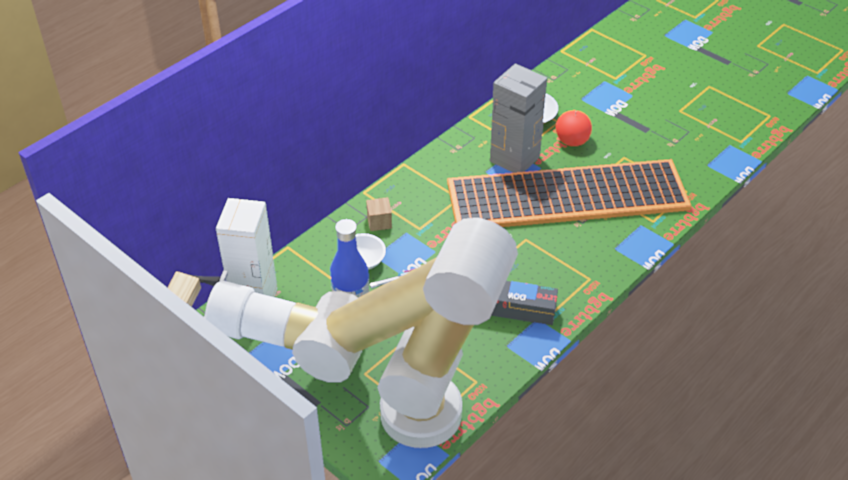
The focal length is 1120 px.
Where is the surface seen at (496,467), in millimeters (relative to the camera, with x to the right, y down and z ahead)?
(166, 520, 2557)

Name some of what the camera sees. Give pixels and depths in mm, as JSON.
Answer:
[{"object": "keyboard", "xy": [569, 194], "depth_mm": 2072}]

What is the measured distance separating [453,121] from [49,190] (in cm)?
118.0

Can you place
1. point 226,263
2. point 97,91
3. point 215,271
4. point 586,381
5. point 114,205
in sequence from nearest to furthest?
1. point 226,263
2. point 114,205
3. point 215,271
4. point 586,381
5. point 97,91

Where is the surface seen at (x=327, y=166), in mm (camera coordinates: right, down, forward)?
(-219, -167, 2534)

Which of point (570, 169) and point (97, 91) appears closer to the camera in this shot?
point (570, 169)

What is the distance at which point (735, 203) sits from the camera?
3.17 metres

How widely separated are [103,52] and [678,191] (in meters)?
2.28

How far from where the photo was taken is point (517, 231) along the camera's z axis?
2.02 meters

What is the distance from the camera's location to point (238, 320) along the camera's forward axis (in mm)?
1711

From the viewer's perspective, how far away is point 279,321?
5.603 ft

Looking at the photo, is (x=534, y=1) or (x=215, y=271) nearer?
(x=215, y=271)

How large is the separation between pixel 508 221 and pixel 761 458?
0.99 m

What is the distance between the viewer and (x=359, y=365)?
71.29 inches

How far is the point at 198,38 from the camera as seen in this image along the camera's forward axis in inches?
146.94

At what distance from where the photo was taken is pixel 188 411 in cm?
156.2

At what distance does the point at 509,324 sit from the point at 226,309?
474 millimetres

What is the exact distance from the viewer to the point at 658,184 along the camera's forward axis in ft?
6.86
